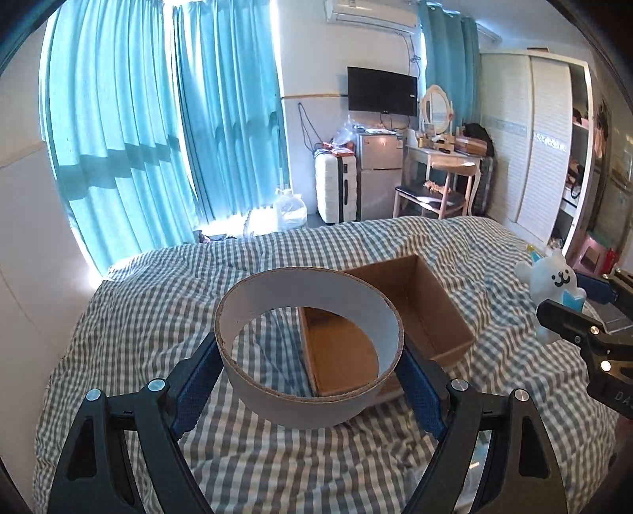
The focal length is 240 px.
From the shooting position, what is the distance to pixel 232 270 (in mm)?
559

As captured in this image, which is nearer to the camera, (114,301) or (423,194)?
(114,301)

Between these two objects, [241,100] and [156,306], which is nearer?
[156,306]

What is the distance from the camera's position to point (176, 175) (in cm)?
165.0

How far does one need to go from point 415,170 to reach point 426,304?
2.107m

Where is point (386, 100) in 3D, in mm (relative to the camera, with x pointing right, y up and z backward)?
(717, 1547, -1717)

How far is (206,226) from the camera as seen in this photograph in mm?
2186

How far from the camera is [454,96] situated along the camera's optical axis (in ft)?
5.543

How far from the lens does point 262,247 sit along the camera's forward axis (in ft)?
2.013

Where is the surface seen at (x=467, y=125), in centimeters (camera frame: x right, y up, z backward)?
(173.6, 157.8, -186.0)

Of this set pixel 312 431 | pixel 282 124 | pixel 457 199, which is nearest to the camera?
pixel 312 431

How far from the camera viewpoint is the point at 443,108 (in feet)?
5.777

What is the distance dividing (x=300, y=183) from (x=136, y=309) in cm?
201.0

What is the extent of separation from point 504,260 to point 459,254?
0.435ft

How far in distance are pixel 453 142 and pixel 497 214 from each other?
97.4cm

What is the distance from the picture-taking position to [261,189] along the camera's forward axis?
2.219m

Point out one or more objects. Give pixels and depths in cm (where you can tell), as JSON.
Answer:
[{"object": "wide cardboard ring", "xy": [309, 407]}, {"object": "bed", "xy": [131, 316], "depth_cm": 37.9}]

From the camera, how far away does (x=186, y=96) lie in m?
1.496
